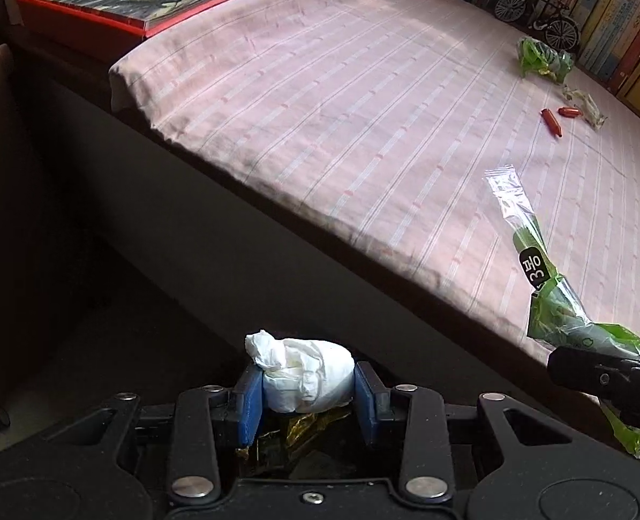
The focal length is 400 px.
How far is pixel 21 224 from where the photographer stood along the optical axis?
1.705ft

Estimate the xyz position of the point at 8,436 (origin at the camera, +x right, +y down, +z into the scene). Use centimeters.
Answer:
(-72.1, 40.2, 64.7)

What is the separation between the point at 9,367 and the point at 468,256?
86.7 cm

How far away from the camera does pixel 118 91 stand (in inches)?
10.56

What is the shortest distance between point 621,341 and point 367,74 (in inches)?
12.66

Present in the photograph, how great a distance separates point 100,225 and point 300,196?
0.724 metres

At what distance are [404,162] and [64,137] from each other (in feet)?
1.815

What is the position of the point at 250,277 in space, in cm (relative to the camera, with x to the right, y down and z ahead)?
(-9.2, 2.3, 52.3)

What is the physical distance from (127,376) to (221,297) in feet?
1.164

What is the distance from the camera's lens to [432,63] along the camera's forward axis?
399mm

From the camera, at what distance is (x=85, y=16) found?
0.285m

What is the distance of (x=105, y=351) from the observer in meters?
0.800

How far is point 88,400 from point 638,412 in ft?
3.046

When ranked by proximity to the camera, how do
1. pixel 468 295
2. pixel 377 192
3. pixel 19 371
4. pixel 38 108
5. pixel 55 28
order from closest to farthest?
pixel 468 295
pixel 377 192
pixel 55 28
pixel 38 108
pixel 19 371

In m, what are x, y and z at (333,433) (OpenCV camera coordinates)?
(0.021, 0.248, 0.535)

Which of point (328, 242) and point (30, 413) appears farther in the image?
point (30, 413)

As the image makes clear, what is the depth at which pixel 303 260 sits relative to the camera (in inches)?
16.31

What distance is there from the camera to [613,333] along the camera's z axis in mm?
152

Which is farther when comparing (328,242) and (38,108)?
(38,108)

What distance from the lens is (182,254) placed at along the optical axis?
2.005 feet

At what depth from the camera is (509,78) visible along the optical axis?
0.425 meters

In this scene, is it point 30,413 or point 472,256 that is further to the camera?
point 30,413

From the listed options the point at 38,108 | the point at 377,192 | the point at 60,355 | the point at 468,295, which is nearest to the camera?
the point at 468,295
